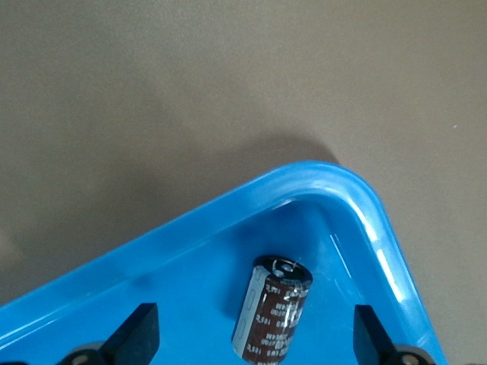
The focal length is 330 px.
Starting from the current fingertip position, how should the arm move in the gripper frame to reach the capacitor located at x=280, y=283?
1.2 centimeters right / 2.6 centimeters up / 1.6 centimeters back.

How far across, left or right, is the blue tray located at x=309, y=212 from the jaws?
2.7 centimeters right.

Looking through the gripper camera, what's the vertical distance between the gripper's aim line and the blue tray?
5.4 centimeters up.

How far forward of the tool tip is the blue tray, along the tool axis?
0.8 centimeters.

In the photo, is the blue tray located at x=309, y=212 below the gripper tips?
No.

